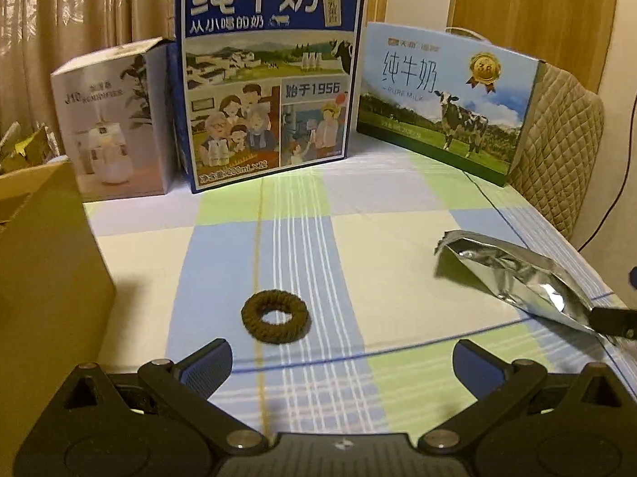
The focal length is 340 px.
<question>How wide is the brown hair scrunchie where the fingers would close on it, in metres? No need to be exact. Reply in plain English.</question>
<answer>About 0.05 metres across.</answer>
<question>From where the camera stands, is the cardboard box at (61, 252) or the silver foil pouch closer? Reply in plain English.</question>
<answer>The cardboard box is in front.</answer>
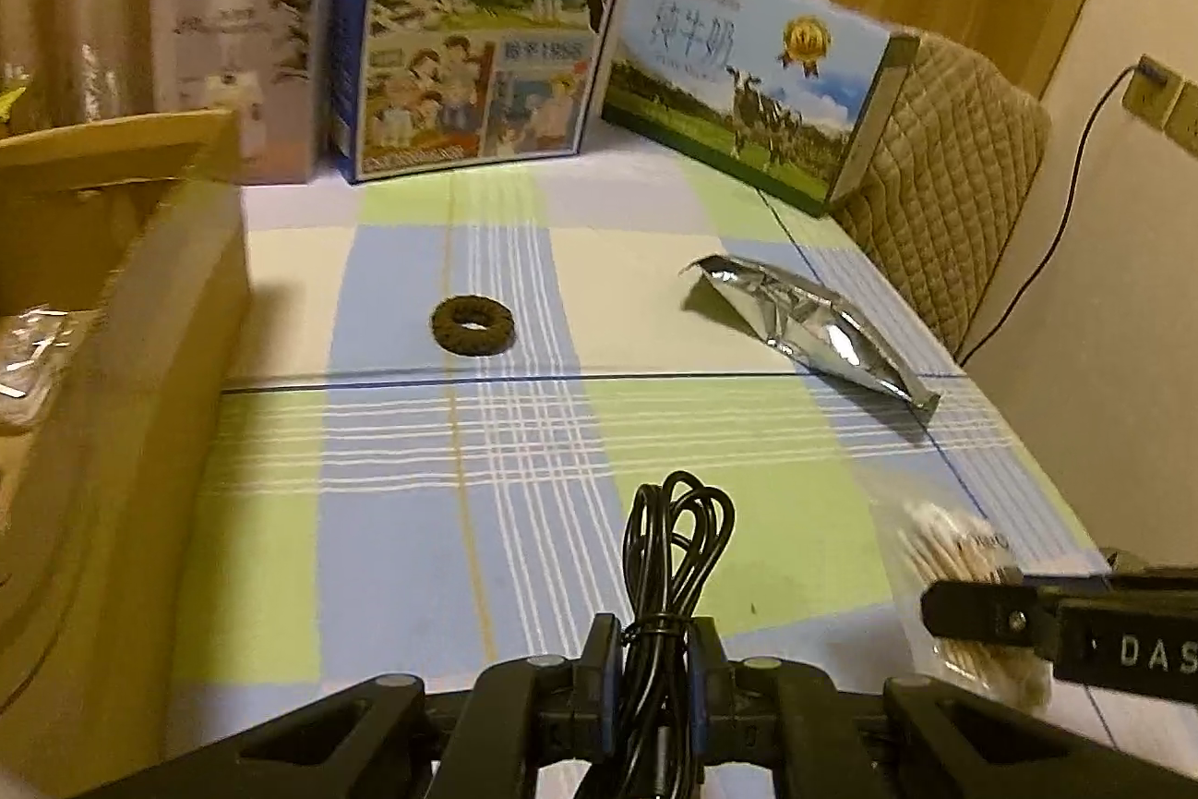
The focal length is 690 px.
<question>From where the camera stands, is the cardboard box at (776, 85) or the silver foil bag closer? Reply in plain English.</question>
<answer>The silver foil bag is in front.</answer>
